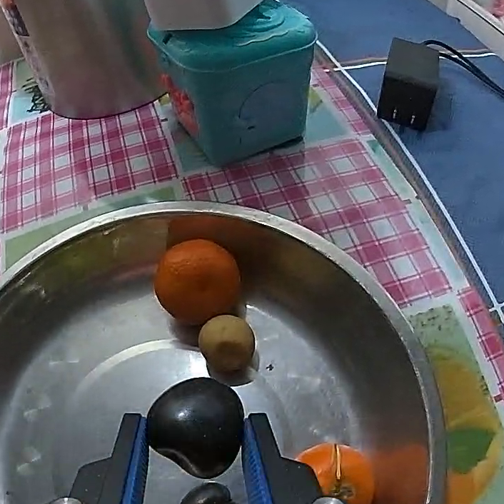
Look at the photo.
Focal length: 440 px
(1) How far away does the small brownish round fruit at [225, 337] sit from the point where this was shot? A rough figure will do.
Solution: Approximately 7 inches.
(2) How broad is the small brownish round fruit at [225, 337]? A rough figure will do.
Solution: That'd be about 1 inch.
